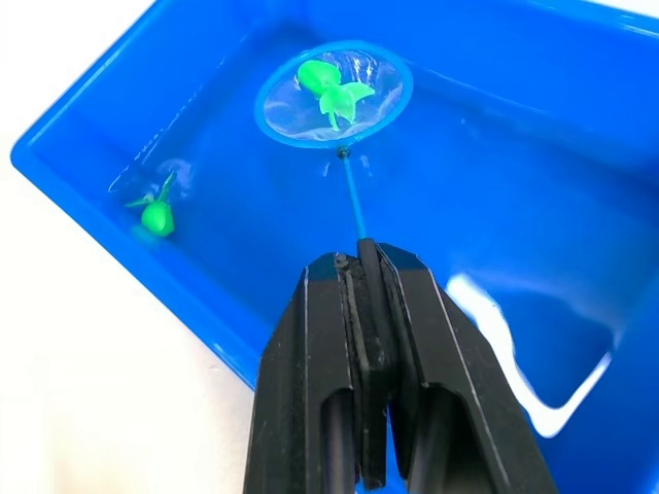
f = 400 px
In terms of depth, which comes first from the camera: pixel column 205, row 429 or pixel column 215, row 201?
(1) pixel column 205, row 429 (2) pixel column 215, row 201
1
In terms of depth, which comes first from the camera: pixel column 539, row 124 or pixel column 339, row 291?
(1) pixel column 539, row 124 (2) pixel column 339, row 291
2
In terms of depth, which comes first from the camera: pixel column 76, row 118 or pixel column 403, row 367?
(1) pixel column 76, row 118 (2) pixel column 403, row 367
2
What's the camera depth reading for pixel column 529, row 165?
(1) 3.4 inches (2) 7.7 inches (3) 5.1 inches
2
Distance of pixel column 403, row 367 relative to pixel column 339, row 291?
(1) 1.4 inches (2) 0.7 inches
2
